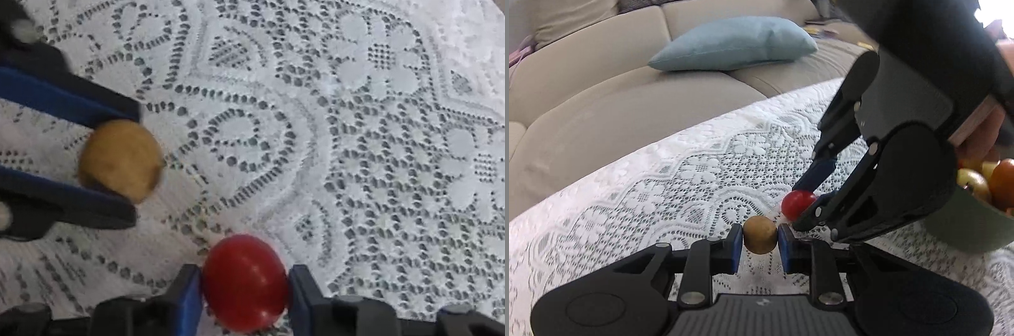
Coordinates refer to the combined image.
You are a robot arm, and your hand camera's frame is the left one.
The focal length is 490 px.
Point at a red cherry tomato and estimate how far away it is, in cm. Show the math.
Pixel: (246, 290)
Opposite edges: (229, 237), (261, 331)
Apparent size = sqrt((261 - 229)**2 + (331 - 237)**2) = 99 px
True size ~ 3.0 cm
Distance = focal length * true size / apparent size = 490 * 3.0 / 99 = 14.8 cm
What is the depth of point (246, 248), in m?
0.146
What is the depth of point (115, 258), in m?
0.165
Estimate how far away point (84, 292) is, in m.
0.158
